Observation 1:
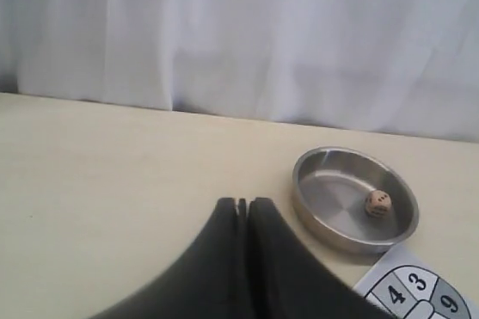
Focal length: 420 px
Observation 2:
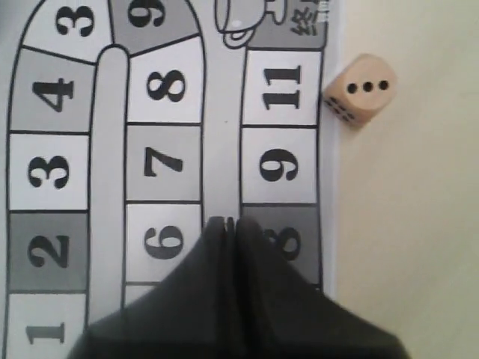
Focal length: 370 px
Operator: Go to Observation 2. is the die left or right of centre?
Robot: right
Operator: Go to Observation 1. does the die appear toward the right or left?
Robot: right
